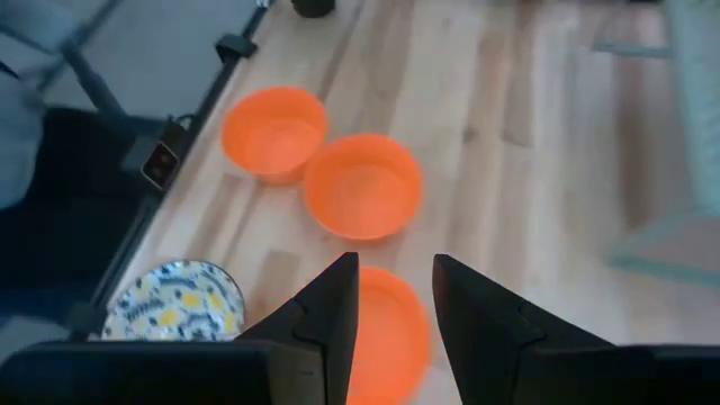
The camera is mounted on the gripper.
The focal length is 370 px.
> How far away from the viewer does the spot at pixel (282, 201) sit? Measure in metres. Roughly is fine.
0.41 metres
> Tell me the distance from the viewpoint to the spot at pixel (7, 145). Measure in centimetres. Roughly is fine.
50 centimetres
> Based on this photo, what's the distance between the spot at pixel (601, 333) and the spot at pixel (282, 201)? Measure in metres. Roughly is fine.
0.34 metres
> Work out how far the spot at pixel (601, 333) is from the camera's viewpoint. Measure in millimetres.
335 millimetres
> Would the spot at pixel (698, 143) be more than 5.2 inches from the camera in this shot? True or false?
true
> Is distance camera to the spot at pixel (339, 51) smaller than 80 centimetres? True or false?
true
